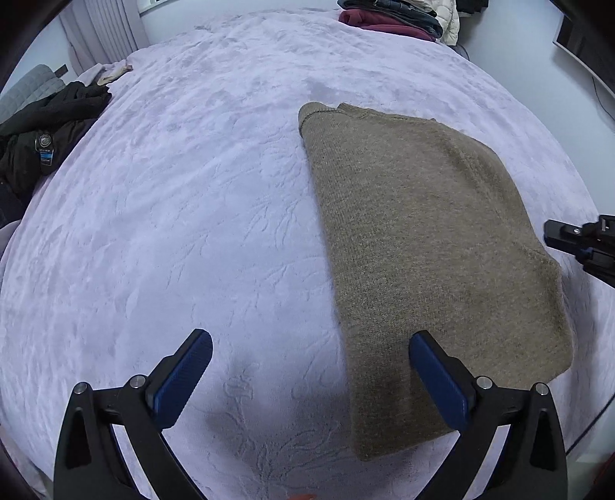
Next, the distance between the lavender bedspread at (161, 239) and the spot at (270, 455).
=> ~0.202 m
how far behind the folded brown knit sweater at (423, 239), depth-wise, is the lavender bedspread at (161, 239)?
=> ~0.055 m
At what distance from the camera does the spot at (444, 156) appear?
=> ~0.173 m
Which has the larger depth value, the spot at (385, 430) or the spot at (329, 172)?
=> the spot at (329, 172)
